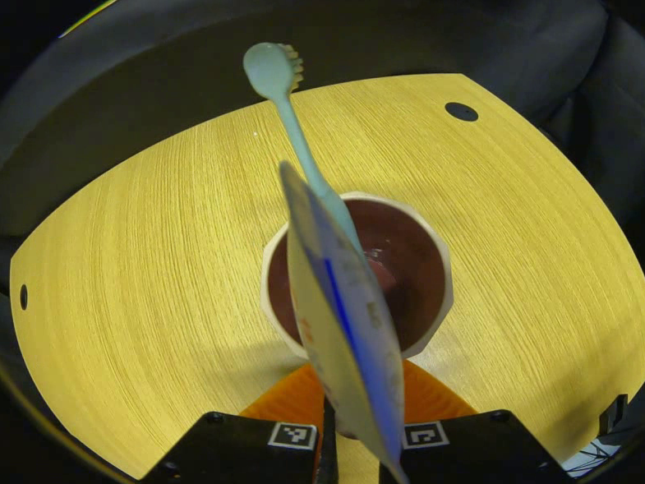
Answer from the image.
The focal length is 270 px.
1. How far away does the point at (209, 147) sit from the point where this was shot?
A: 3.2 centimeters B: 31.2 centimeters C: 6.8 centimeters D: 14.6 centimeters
B
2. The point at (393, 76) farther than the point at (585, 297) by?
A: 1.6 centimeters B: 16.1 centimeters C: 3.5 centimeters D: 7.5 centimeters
B
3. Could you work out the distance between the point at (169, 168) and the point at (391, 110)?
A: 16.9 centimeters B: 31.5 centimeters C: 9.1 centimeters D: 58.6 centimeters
B
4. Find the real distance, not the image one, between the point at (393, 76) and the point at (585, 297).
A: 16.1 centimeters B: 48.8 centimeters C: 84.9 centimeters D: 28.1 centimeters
B
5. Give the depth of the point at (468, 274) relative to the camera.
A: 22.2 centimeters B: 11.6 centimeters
A
